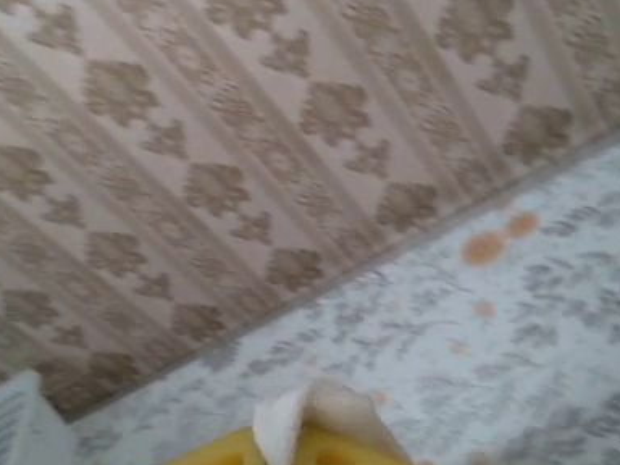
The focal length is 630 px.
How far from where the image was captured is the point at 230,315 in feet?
2.429

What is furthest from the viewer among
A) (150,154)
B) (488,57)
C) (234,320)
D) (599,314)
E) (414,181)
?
(234,320)

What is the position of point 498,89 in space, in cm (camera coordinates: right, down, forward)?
(16.8, -12.9, 57.4)

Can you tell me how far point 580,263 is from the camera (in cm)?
51.9

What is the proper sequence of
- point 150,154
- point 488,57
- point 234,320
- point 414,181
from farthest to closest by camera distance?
point 234,320 → point 414,181 → point 150,154 → point 488,57

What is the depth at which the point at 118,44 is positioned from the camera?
51.9 cm

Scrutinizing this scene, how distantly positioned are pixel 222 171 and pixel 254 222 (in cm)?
7.0

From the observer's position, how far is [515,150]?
61.7cm

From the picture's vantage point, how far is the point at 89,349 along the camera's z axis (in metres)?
0.765

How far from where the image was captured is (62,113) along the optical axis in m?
0.556

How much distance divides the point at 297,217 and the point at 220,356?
0.191m

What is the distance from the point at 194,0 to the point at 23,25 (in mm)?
144

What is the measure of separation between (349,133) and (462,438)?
11.06 inches

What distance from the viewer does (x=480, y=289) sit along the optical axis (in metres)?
0.561

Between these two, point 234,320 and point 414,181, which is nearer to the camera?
point 414,181

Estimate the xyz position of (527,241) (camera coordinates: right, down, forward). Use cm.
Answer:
(19.0, 0.8, 56.5)

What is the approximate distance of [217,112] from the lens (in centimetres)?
56.8

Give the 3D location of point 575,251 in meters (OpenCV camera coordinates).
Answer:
(0.217, 0.015, 0.529)

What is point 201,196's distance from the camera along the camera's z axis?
626 millimetres

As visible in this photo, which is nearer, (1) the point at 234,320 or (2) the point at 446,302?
(2) the point at 446,302

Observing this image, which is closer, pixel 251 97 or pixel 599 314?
pixel 599 314

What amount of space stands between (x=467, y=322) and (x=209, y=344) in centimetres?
33.7

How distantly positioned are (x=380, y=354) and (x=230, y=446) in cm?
51.0
